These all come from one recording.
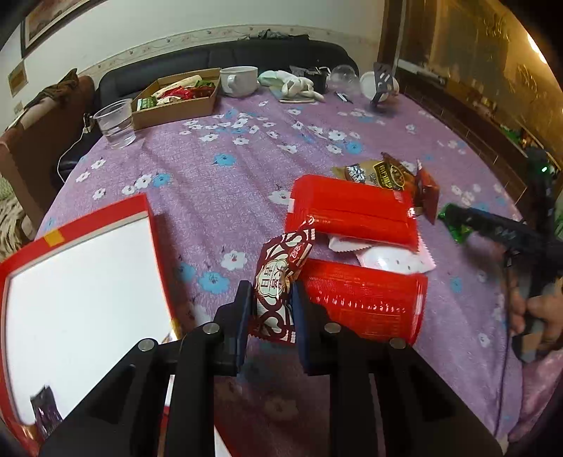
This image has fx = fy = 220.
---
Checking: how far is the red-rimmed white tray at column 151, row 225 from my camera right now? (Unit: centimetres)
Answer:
16.1
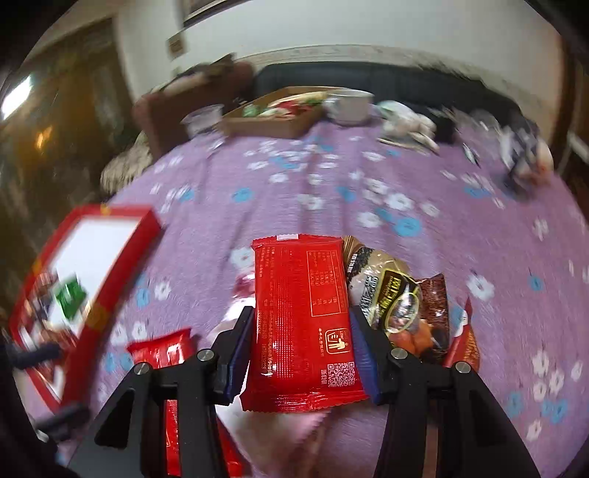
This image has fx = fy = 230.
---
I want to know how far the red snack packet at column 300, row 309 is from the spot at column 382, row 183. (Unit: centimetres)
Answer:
18.7
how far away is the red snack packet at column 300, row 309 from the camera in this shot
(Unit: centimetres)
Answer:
10.6
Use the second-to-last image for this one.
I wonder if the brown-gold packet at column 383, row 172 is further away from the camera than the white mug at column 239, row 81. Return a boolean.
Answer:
False
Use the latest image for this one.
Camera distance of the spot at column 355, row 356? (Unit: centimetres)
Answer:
9.0
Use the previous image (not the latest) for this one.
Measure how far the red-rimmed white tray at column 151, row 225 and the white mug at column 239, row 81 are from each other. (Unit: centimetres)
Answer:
37.2
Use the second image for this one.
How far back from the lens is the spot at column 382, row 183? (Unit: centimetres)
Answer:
23.1
